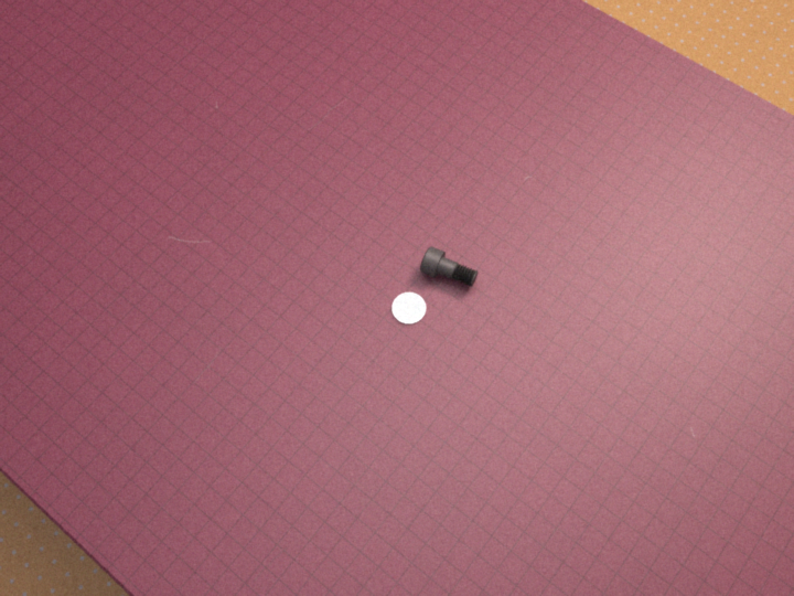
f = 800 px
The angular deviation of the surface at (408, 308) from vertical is 90 degrees.
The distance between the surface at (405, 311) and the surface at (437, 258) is 4 cm.
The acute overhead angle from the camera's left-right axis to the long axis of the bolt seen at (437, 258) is 25 degrees.
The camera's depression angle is 66 degrees.
